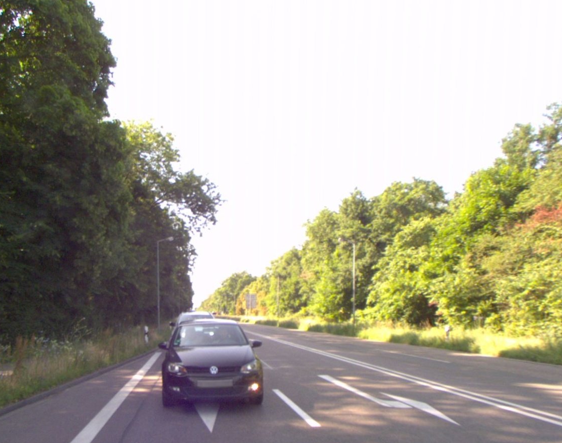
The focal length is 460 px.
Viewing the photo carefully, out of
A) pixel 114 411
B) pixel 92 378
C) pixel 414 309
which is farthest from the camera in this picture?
pixel 414 309

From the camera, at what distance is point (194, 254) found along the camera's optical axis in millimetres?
69282

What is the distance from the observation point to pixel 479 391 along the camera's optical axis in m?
9.76

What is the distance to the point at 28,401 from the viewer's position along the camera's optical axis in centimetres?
721

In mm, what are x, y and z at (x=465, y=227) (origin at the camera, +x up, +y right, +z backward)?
(-687, 11136, -32583)

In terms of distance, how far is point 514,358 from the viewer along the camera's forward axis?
17389 millimetres

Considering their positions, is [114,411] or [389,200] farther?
[389,200]

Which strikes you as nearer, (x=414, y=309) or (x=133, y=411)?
(x=133, y=411)

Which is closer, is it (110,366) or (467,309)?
(110,366)

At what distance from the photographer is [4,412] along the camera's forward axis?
6.32 metres

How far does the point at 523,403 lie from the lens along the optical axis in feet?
28.6

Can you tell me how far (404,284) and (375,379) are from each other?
2459cm

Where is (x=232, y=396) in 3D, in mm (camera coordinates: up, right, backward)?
(-2736, -787, -6888)

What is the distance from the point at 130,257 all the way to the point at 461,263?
67.1 feet

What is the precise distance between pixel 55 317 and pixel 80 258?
564 cm

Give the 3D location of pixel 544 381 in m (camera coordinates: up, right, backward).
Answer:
(-3.94, 6.17, -11.96)

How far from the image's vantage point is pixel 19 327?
1531 cm

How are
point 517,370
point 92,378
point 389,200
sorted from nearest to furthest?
point 92,378 < point 517,370 < point 389,200

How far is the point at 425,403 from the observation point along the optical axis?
830 centimetres

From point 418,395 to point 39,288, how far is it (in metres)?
14.1

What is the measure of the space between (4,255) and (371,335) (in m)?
22.8

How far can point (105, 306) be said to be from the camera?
27.4 meters

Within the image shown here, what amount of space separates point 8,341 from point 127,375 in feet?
22.0
